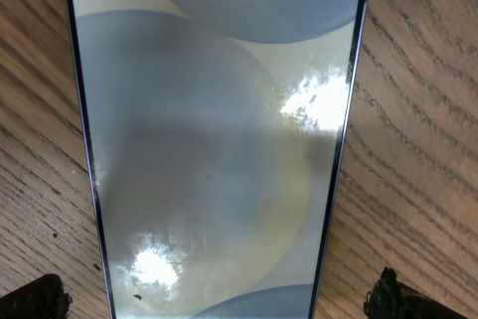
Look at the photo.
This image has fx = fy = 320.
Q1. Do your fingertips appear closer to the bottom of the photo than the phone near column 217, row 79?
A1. yes

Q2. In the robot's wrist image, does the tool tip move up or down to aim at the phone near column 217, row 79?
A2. up

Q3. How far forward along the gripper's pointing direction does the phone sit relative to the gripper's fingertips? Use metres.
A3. 0.02m

